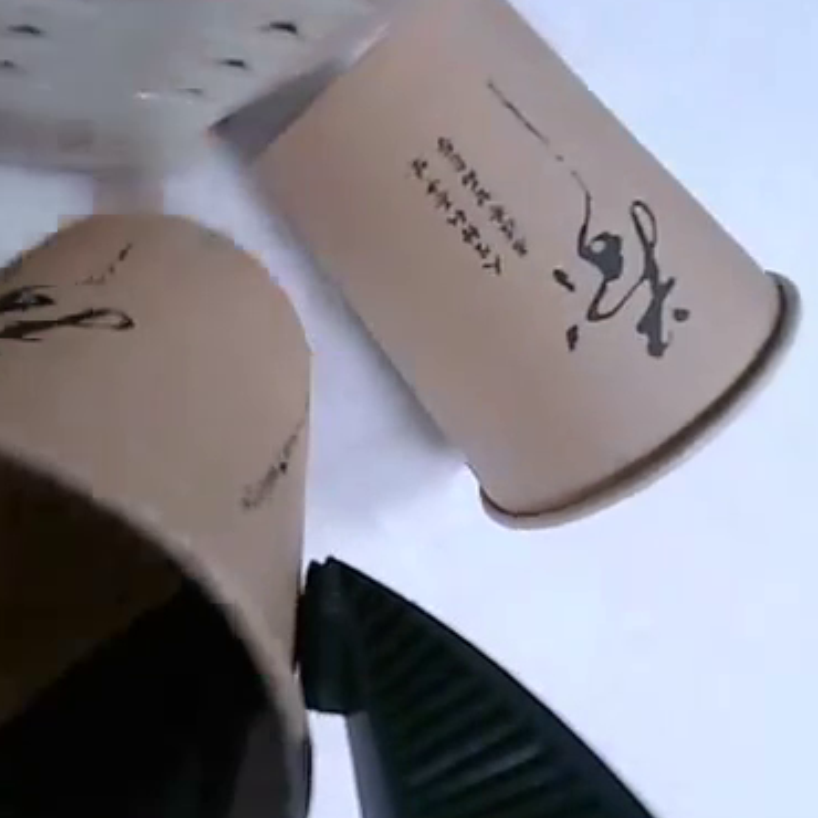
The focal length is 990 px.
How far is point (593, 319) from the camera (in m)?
0.166
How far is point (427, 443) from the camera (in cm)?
22.3
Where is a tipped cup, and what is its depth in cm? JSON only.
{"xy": [518, 264], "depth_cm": 16.5}
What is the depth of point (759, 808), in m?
0.283
